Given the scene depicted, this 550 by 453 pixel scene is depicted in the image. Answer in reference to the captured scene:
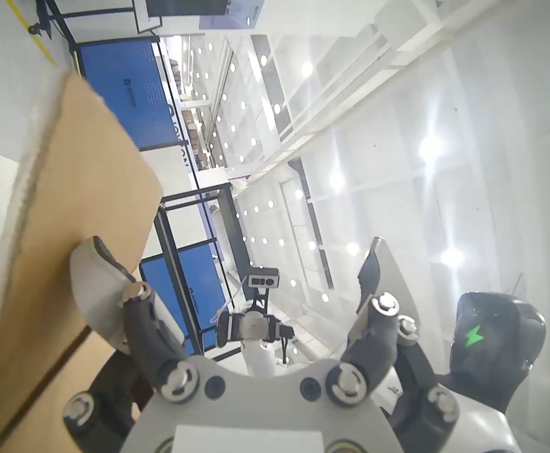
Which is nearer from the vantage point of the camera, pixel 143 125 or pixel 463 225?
pixel 143 125

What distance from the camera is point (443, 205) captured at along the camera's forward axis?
4072 millimetres

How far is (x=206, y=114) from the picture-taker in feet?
19.075

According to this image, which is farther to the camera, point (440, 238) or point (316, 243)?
point (316, 243)

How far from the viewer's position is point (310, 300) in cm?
610.7

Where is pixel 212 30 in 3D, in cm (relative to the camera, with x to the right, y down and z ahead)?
(-77.2, -244.0, 265.9)

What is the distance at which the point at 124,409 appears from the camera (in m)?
0.067

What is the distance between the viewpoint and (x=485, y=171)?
358.7 centimetres

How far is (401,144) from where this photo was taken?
4.244m

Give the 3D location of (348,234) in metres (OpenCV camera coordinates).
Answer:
(1.637, 0.191, 5.104)

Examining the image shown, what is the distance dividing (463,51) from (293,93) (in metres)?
2.915

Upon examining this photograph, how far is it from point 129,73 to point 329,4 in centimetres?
265.3

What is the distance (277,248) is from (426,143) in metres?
4.174

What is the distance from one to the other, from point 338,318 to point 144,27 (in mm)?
6416

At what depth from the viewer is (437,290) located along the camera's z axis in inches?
163.86

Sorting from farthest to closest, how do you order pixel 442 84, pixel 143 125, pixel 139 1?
pixel 442 84, pixel 143 125, pixel 139 1

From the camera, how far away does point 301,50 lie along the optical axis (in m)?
4.234
